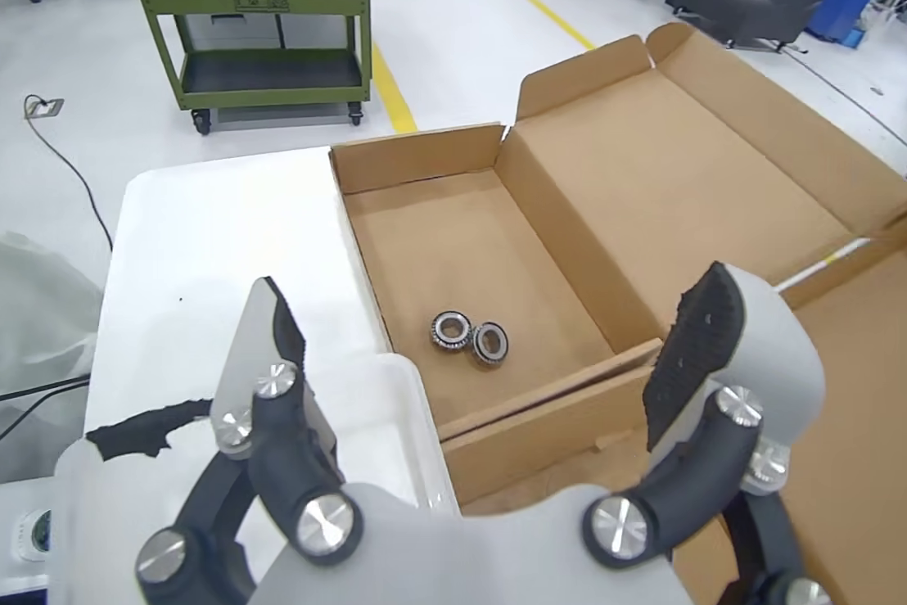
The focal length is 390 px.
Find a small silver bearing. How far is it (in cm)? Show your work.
Position in the image: (450, 328)
Opposite edges: (451, 310), (451, 350)
Apparent size = 350 - 310 = 40 px
Physical size ≈ 3.6 cm
Distance from the camera = focal length · physical size / apparent size = 390 · 3.6 / 40 = 35.1 cm
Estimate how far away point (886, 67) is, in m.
3.333
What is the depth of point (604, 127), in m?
0.455
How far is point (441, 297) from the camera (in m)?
0.386
